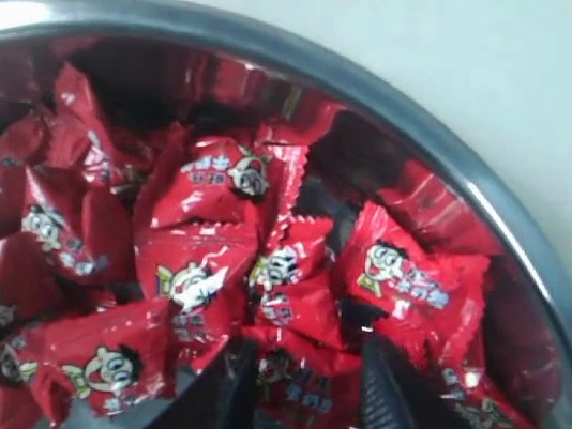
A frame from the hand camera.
[INFO] claw alignment to the red candy at column 78, row 224 (inches): left by 2 and up by 1
